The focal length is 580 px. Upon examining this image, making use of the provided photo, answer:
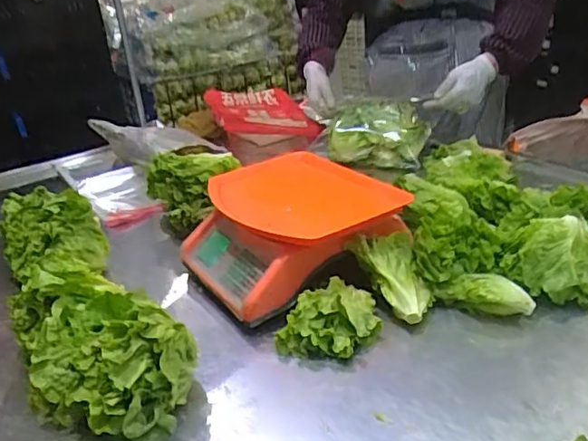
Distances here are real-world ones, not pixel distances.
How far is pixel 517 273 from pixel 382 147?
0.56 meters

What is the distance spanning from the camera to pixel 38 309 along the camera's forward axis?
73.1 centimetres

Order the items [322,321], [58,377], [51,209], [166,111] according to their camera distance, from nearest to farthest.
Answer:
[58,377] → [322,321] → [51,209] → [166,111]

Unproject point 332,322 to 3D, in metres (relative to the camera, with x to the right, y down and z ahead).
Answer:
(0.048, 0.130, 0.741)

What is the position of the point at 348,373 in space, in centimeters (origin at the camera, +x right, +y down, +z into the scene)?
(6.6, 18.5, 70.5)

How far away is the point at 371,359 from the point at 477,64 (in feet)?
2.54

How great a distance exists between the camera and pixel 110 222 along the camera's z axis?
122.4 cm

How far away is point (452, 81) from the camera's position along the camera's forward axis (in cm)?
126.9

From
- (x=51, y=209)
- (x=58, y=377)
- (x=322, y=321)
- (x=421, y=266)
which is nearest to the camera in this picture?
(x=58, y=377)

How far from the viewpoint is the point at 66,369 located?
2.159 ft

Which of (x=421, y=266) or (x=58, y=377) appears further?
(x=421, y=266)

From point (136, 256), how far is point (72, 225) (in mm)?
156

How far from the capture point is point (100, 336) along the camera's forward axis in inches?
25.56

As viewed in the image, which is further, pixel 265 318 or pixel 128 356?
pixel 265 318

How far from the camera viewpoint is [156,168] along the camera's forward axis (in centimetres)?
114.6

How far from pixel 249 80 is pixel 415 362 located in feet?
7.04

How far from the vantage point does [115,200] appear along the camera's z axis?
1301 mm

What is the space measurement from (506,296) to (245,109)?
121.0 centimetres

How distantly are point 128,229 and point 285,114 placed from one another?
705 mm

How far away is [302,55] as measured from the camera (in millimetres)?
1691

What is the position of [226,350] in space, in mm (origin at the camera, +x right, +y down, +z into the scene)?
(-89, 172, 768)

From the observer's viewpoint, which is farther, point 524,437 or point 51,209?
point 51,209

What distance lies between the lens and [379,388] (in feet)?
2.17
